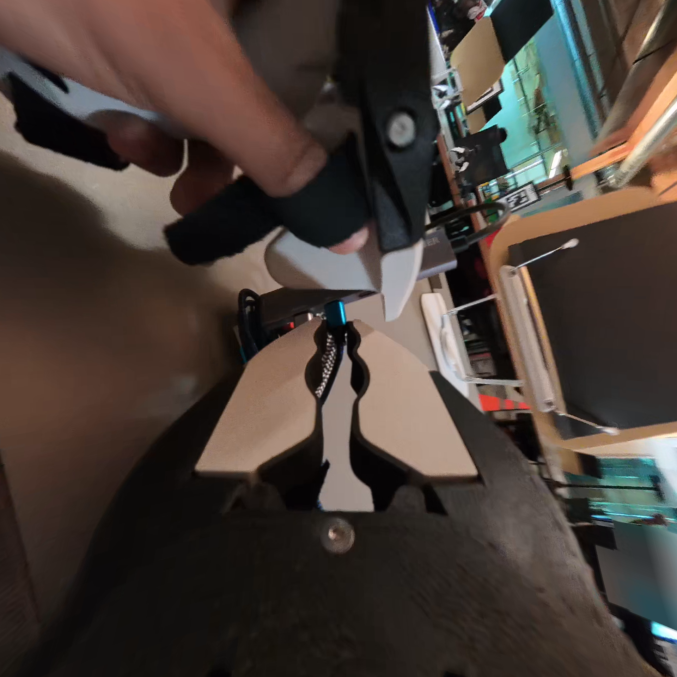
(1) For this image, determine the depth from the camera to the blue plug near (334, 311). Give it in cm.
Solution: About 13.3 centimeters.
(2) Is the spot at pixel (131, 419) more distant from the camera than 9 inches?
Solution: No.
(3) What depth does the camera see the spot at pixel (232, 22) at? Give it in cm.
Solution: About 7.2 centimeters.
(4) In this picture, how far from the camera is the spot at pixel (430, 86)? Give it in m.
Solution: About 0.062 meters.
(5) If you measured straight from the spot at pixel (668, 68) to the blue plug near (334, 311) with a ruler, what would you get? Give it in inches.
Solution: About 233.3 inches.
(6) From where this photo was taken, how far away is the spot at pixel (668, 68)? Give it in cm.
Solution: About 332.8 centimeters.
